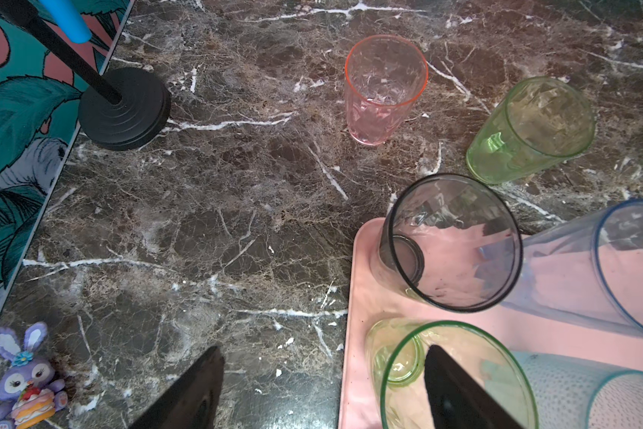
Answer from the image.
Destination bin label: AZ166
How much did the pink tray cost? Can't tell from a photo.
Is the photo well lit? Yes, the scene is lit well enough to see the objects and the marbled surface clearly.
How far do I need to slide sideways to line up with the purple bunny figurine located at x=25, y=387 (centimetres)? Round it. left by 28
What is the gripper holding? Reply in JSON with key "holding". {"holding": null}
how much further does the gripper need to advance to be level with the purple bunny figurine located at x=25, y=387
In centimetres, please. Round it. 9
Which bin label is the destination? AZ166
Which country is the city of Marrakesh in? Marrakesh is in Morocco.
